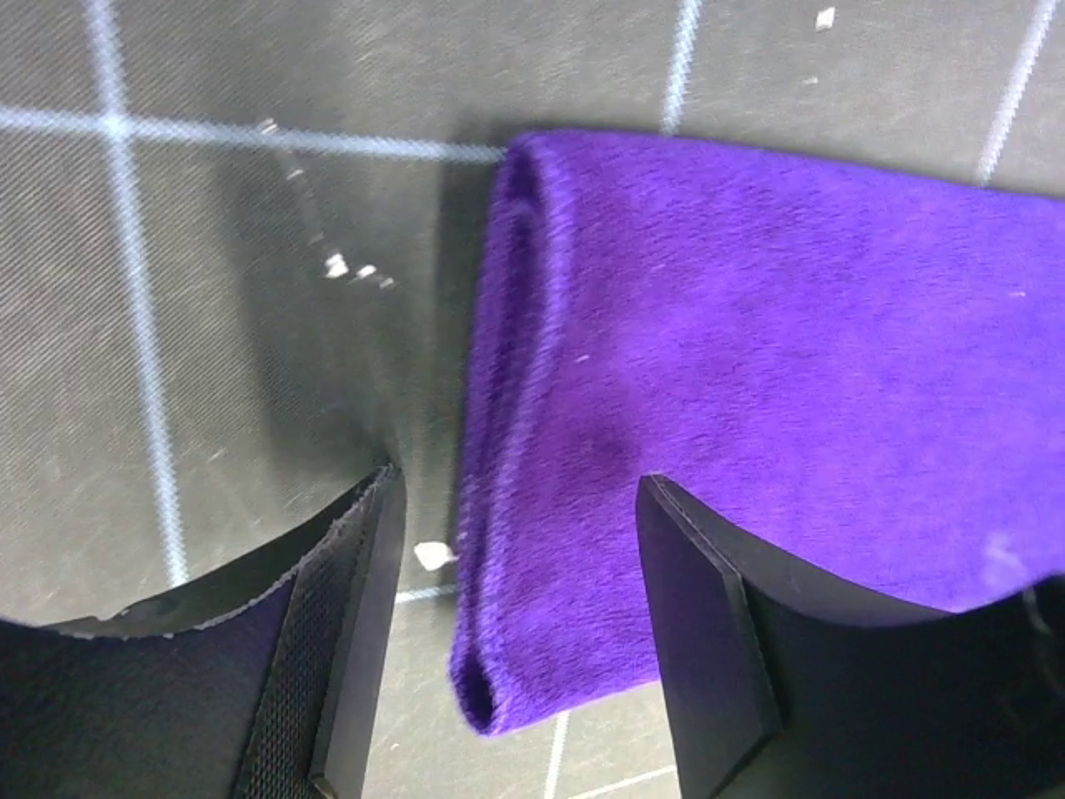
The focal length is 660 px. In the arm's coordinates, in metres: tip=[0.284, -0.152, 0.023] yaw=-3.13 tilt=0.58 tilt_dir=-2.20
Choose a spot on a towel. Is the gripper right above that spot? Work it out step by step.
Towel: at (822, 342)
Going straight down, the gripper lands at: (519, 483)
Offset right in the picture ≈ 0.080 m
Offset up in the picture ≈ 0.025 m
Picture right, in the arm's axes = (cos(yaw), sin(yaw)) = (cos(-3.13), sin(-3.13)) = (-1.000, -0.012)
Picture up, in the arm's axes = (-sin(yaw), cos(yaw)) = (0.012, -1.000)
Move = offset right × picture right + offset up × picture up = 0.080 × (-1.000, -0.012) + 0.025 × (0.012, -1.000) = (-0.080, -0.026) m
Target = tip + move = (0.284, -0.152) + (-0.080, -0.026) = (0.204, -0.178) m
Distance to move = √((-0.080)² + (-0.026)²) = 0.084 m
Lined up (within 0.02 m)? 0.084 ≥ 0.02, so no
